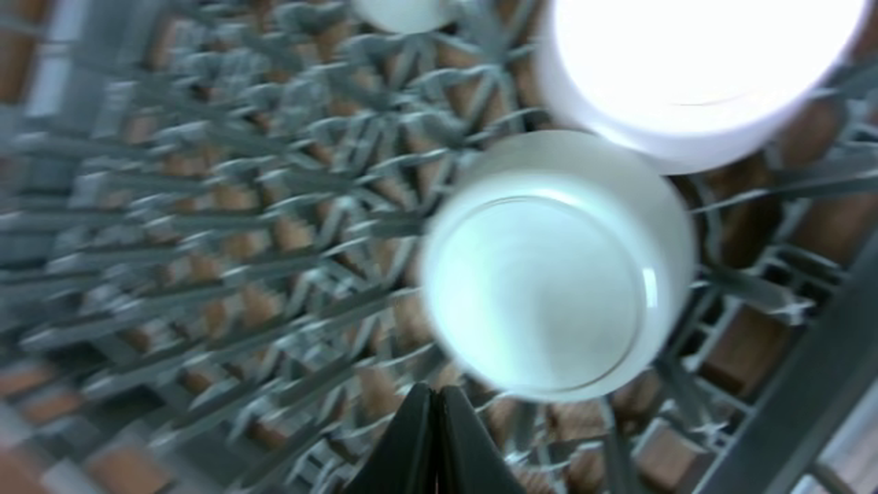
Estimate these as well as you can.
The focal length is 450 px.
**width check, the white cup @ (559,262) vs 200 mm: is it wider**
no

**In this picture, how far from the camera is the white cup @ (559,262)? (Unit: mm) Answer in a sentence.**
The white cup @ (559,262) appears at a camera distance of 161 mm.

